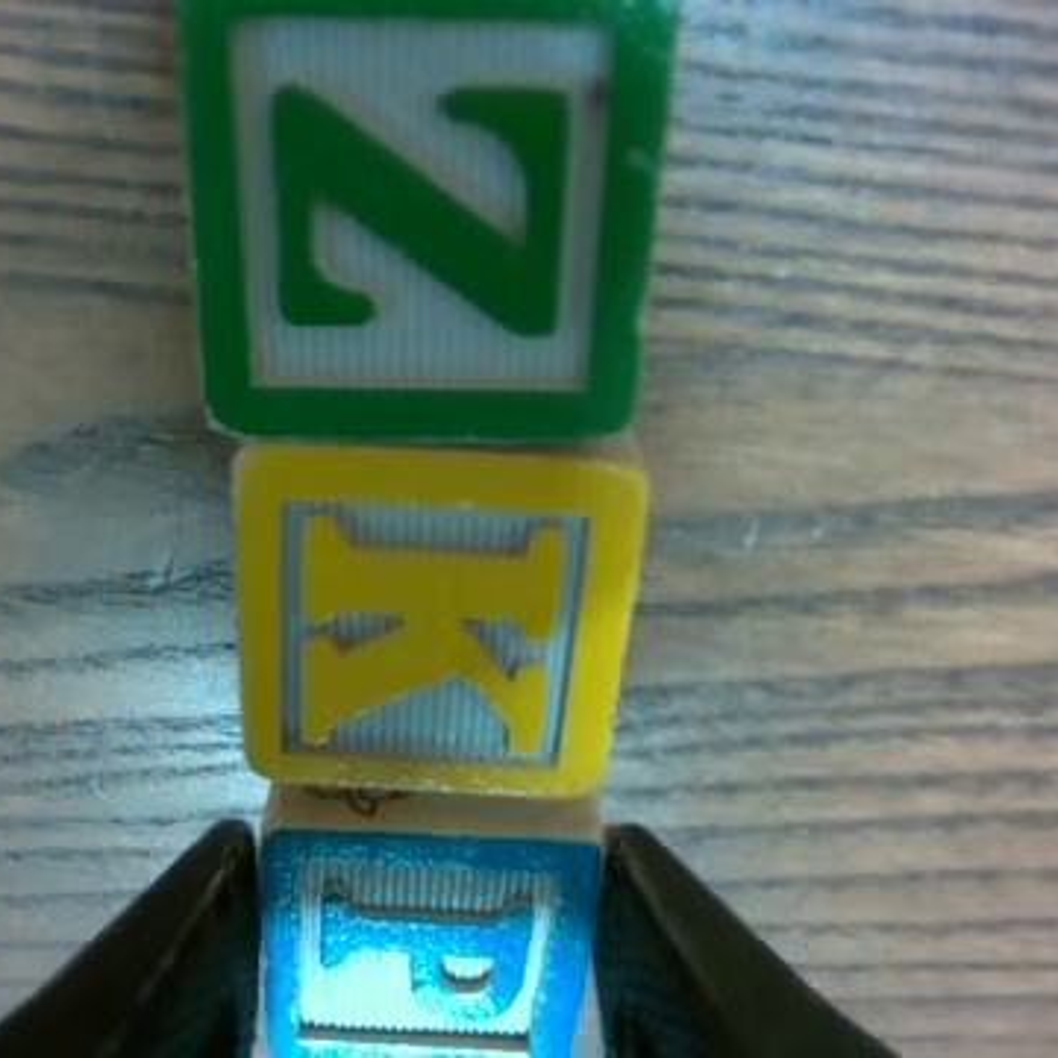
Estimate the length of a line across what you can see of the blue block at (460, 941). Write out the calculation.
True span ≈ 3.0 cm
Edge pixels: (263, 941), (592, 941)
Span in the image = 592 − 263 = 329 px
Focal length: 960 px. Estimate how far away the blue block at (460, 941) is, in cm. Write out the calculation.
Depth = focal length × true span / span in the image = 960 × 3.0 / 329 = 8.8 cm
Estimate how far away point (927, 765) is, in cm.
11.4
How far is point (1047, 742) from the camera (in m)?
0.113
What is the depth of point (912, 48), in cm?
8.4
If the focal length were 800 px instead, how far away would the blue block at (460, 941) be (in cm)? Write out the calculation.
Depth = focal length × true span / span in the image = 800 × 3.0 / 329 = 7.3 cm
